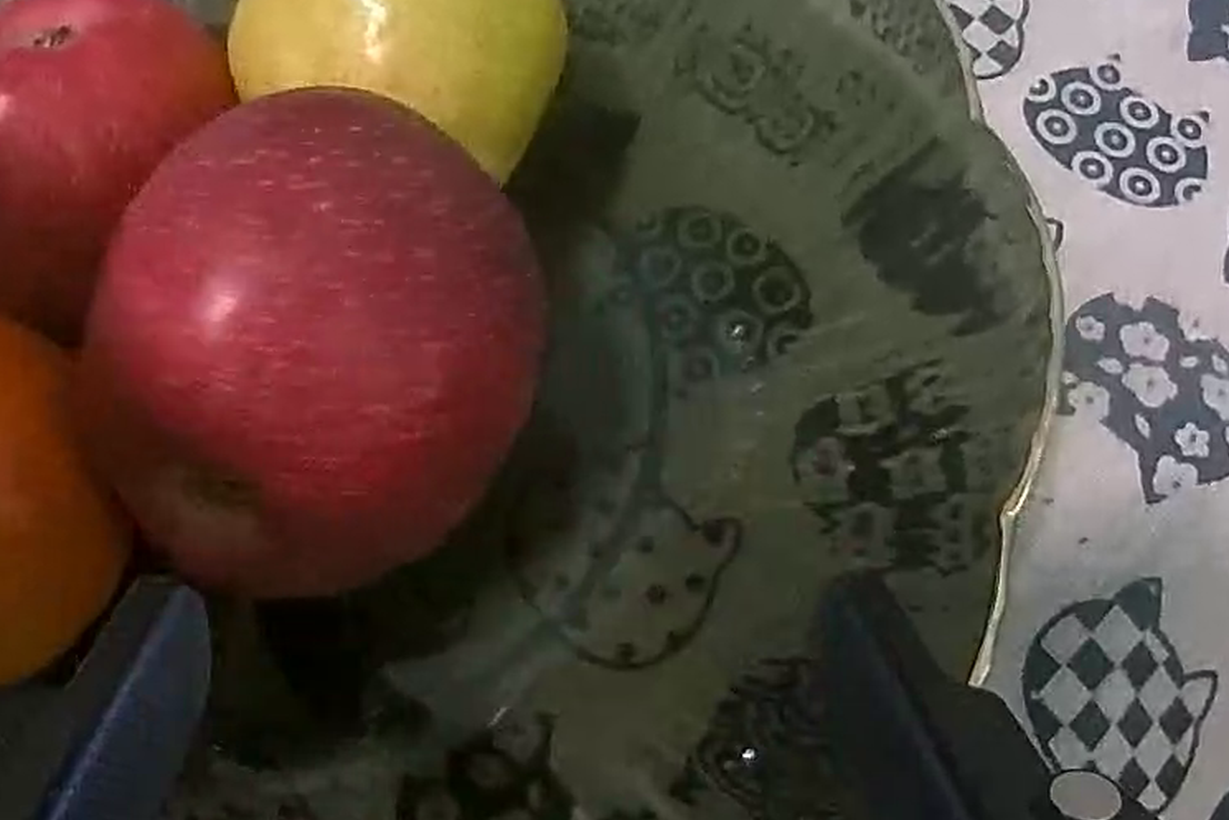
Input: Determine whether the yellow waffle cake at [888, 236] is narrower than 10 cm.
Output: Not in frame.
